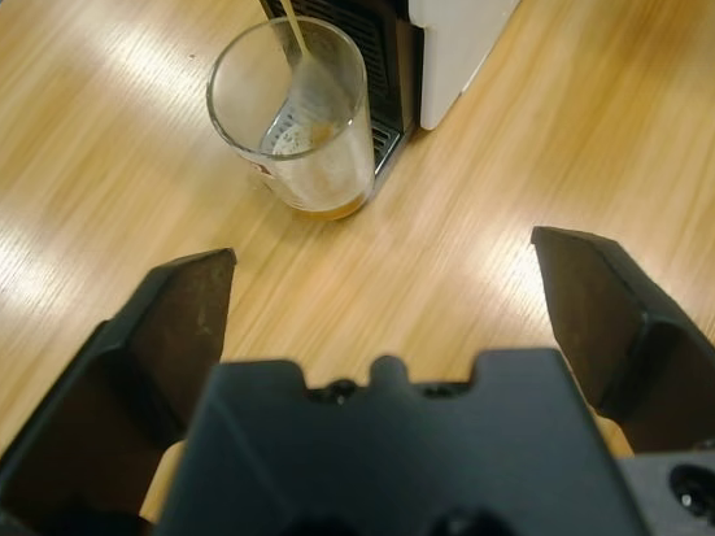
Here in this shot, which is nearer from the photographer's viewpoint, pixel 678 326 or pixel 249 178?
pixel 678 326

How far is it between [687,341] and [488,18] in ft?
0.814

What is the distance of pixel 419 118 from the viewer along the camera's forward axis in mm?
267

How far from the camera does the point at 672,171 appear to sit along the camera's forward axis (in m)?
0.250

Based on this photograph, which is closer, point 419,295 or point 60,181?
point 419,295

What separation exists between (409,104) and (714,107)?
225mm

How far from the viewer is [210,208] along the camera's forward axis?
0.942 feet

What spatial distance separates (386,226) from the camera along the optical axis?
0.879ft

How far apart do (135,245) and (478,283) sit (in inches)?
9.55

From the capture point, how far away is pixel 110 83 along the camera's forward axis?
32.4 centimetres

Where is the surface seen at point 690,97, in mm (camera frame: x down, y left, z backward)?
(-123, -240, -261)

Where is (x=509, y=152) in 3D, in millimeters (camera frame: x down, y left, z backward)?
(-82, -108, -269)

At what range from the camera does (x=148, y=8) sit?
338 millimetres

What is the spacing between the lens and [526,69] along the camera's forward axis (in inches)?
11.14

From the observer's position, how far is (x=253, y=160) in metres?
0.180

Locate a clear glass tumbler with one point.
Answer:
(295,116)

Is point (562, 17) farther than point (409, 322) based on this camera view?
Yes

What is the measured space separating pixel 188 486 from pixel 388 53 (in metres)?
0.198
